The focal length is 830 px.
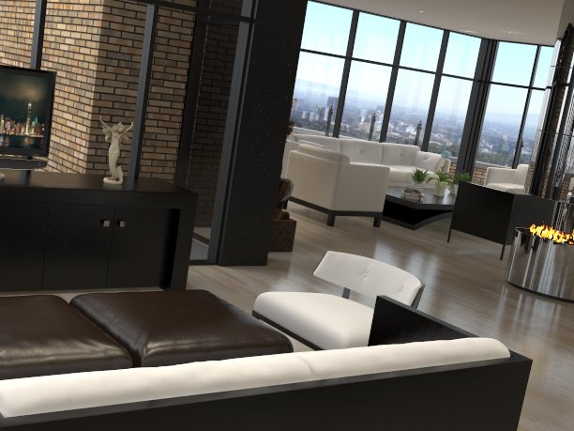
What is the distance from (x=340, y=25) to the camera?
12337 mm

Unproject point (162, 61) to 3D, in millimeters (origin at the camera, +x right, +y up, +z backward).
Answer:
(-952, 1174, -6330)

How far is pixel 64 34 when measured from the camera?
19.1 ft

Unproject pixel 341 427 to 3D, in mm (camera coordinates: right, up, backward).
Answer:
(171, -665, -2586)

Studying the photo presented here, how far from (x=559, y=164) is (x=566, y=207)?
1.38 ft

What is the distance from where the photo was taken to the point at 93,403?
2.09m

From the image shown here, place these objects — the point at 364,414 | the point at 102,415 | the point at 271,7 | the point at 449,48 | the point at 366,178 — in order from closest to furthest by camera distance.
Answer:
1. the point at 102,415
2. the point at 364,414
3. the point at 271,7
4. the point at 366,178
5. the point at 449,48

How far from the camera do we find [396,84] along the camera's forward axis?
43.5ft

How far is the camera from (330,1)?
11.8 m

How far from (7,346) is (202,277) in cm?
338

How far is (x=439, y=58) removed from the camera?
13.7 m

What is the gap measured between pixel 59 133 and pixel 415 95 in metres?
8.56

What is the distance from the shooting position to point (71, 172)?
6.08 m

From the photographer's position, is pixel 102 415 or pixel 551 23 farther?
pixel 551 23

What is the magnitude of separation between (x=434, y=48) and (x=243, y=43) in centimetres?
750

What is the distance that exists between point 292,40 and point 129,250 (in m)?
2.33

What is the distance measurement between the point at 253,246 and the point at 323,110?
574cm

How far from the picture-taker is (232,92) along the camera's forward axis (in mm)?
6767

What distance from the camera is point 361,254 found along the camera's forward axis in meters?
8.39

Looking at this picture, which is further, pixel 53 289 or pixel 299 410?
pixel 53 289

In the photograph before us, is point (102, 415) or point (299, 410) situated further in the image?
point (299, 410)

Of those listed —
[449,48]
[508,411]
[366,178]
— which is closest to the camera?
[508,411]

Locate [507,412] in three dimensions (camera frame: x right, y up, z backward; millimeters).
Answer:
(821, -734, -3103)
